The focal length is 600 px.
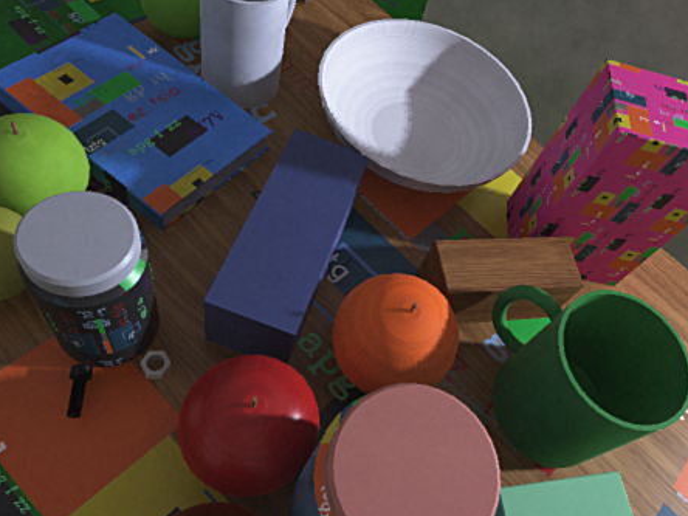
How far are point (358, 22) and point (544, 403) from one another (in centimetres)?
42.8

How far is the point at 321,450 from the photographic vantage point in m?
0.271

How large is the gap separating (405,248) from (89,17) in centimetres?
144.5

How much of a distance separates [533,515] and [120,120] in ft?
1.290

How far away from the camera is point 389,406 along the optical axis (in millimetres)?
268

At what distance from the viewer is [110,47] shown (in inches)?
19.82

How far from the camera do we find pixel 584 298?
36.4 centimetres

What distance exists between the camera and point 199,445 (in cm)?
31.8

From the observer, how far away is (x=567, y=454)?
380mm

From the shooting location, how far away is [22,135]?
393mm

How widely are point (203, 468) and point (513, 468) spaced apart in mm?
212

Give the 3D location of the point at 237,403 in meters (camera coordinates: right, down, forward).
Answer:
(-0.056, 0.078, 0.320)

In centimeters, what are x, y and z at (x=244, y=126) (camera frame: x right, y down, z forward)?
(-7.8, -10.4, 48.8)

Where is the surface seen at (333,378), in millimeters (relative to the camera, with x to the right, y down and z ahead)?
(-7, 84, 414)

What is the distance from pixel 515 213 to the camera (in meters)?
0.500

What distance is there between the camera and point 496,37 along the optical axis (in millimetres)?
891
